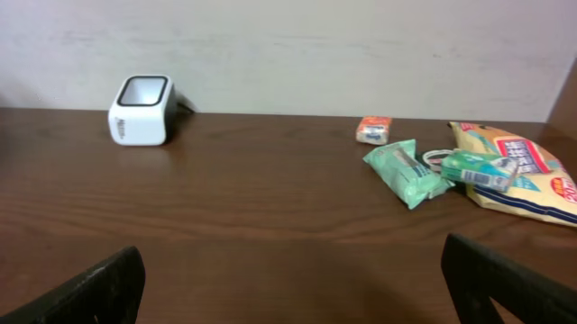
how far left-right is the teal pouch at (417, 184) relative to the hand
Give it in millimetres.
Answer:
right 163 millimetres
Which way is the yellow bag at (539, 198) from the fingertips, left or right, and how far? Give it in millimetres.
Answer:
right 301 millimetres
How far from the camera would you say the yellow bag at (539, 198) is? Give it in millimetres.
Answer:
345 millimetres
